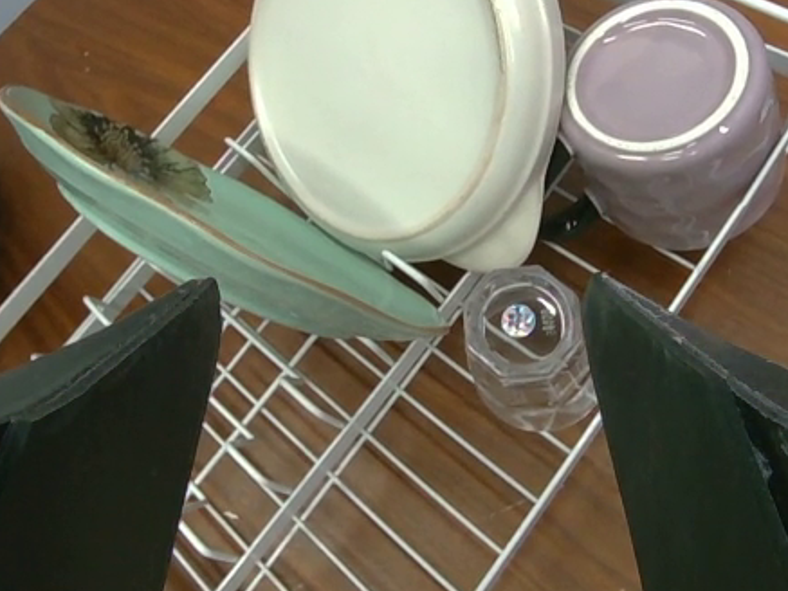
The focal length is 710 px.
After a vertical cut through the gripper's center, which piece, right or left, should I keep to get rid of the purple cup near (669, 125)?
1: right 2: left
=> 2: left
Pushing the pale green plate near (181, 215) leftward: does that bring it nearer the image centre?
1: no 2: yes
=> 1: no
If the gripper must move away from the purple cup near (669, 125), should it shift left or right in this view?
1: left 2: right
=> 1: left
